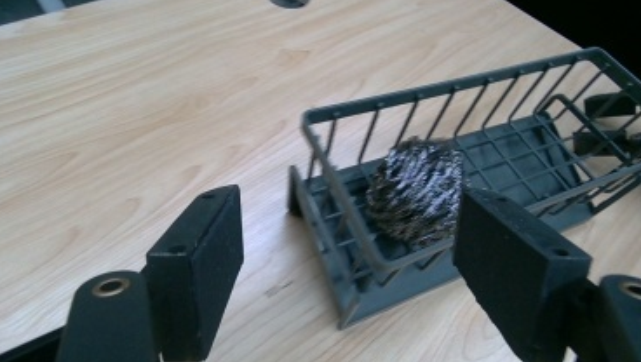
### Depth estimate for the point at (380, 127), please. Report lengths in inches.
13.5

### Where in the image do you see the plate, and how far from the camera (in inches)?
not in the image

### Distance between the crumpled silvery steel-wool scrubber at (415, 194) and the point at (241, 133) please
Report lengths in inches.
6.7

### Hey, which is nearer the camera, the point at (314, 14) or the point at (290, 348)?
point at (290, 348)

